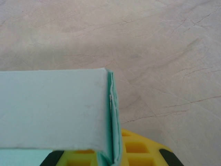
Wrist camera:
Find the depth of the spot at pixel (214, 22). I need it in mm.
159
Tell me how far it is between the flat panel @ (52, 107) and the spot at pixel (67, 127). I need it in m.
0.014
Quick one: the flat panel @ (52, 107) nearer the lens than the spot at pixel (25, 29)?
Yes
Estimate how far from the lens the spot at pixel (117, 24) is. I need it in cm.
19.7
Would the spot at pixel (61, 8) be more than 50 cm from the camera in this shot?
No
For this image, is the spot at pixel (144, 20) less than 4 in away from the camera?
No
